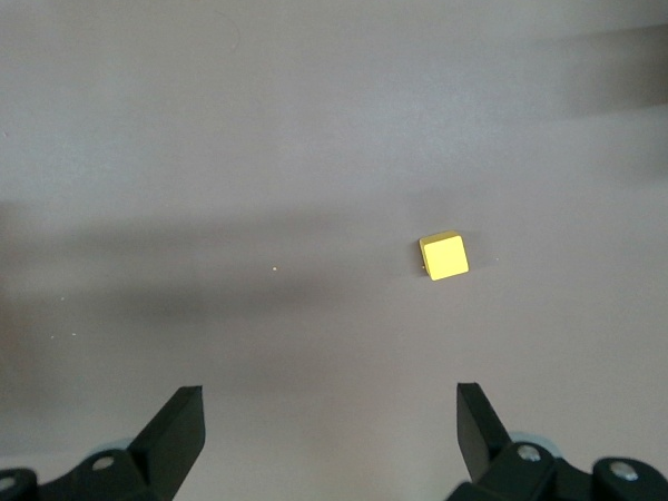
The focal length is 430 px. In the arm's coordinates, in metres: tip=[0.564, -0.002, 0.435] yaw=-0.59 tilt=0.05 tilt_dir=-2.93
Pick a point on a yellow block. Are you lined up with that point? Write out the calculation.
Yellow block: pixel (443, 249)
Where the gripper would land: (359, 230)
Offset right in the picture ≈ 0.109 m
Offset up in the picture ≈ -0.019 m
Picture right, in the arm's axes = (cos(yaw), sin(yaw)) = (cos(-0.59), sin(-0.59)) = (0.831, -0.556)
Picture up, in the arm's axes = (-sin(yaw), cos(yaw)) = (0.556, 0.831)
Move = offset right * picture right + offset up * picture up = 0.109 * (0.831, -0.556) + (-0.019) * (0.556, 0.831) = (0.080, -0.076) m
Target = tip + move = (0.564, -0.002) + (0.080, -0.076) = (0.644, -0.078) m
Distance to move = sqrt(0.080^2 + (-0.076)^2) = 0.110 m
Lined up (within 0.02 m)? 0.110 >= 0.02, so no
